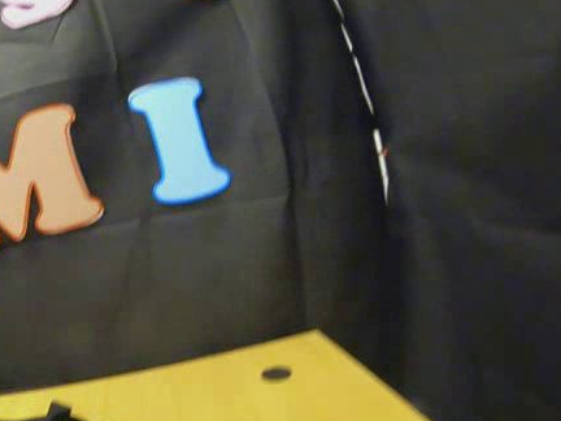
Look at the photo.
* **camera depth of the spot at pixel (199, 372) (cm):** 70
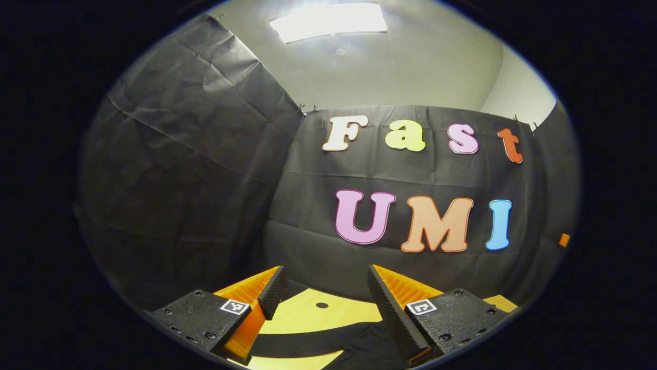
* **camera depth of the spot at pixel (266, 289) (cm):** 9
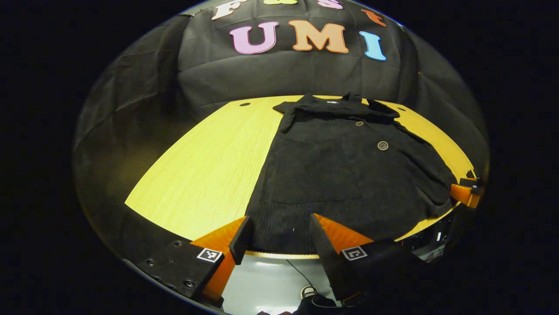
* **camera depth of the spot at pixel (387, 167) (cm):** 18
